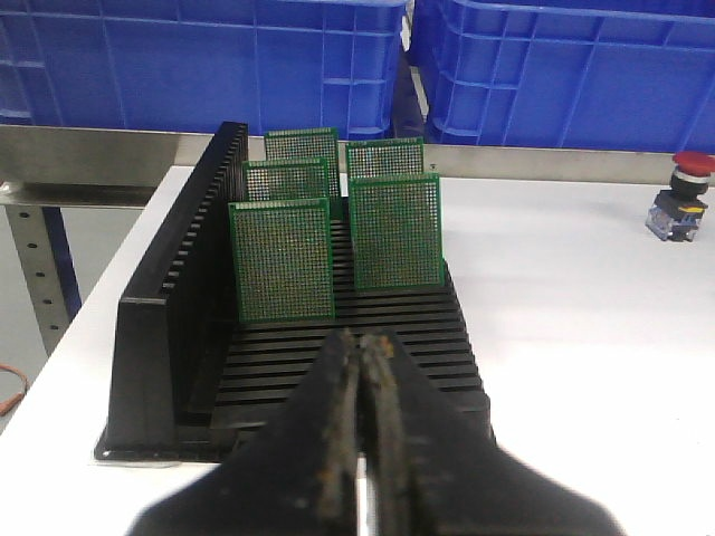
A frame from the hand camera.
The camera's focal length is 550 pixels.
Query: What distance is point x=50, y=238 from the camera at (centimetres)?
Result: Roughly 75.3cm.
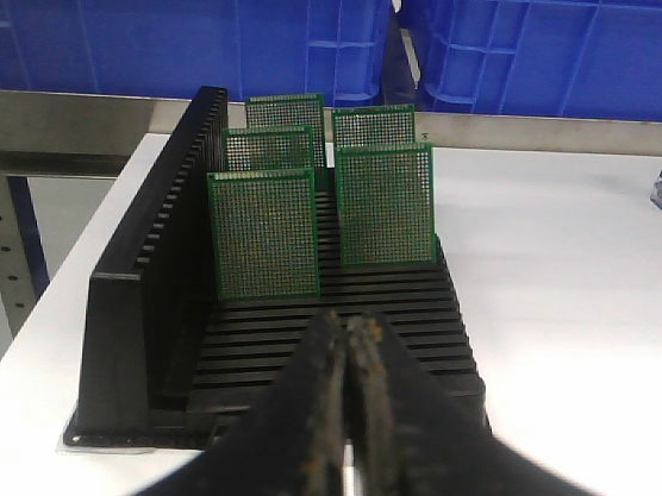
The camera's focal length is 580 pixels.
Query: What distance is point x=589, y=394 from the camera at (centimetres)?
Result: Roughly 33.1cm.
